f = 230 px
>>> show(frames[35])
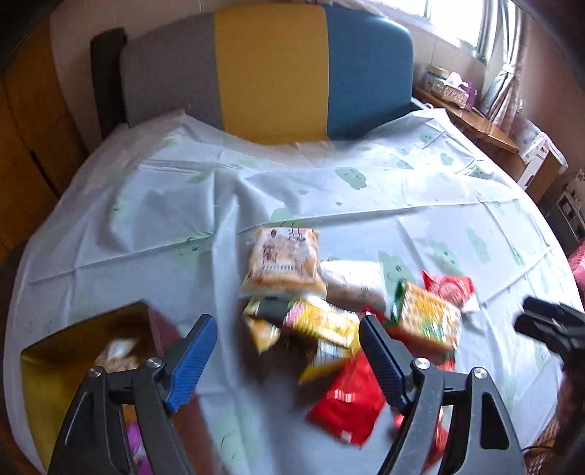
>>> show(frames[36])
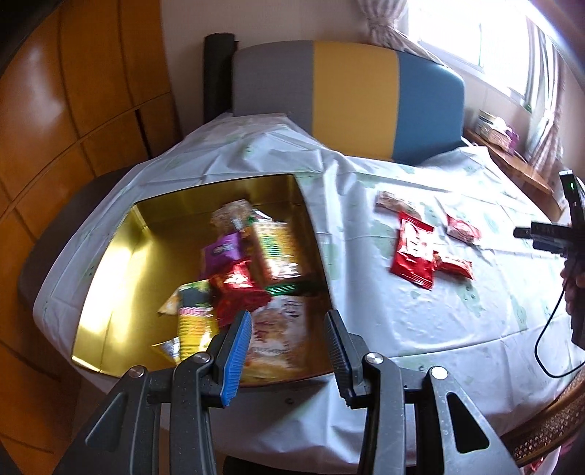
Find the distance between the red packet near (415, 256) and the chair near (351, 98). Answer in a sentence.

It comes to 84.9cm.

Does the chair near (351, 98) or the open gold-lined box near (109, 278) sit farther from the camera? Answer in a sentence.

That's the chair.

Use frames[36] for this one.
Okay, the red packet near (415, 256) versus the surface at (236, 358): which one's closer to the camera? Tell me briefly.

Closer: the surface at (236, 358)

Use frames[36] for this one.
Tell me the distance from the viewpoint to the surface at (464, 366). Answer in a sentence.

It's 16.8cm away.

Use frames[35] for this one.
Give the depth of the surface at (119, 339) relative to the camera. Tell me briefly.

16.3cm from the camera.

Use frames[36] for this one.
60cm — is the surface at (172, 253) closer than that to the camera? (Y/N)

Y

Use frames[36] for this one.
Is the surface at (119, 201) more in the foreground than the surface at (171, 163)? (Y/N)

Y

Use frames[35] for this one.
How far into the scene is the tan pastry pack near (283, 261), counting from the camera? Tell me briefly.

About 20.2cm.

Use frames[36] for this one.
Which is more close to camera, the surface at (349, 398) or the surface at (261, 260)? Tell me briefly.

Should be the surface at (349, 398).

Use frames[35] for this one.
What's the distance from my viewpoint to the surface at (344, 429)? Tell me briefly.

About 14.0cm from the camera.

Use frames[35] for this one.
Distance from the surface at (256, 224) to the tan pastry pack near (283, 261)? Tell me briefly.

Looks like 7.7cm.

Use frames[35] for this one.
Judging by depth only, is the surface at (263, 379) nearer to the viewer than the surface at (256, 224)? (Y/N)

Y

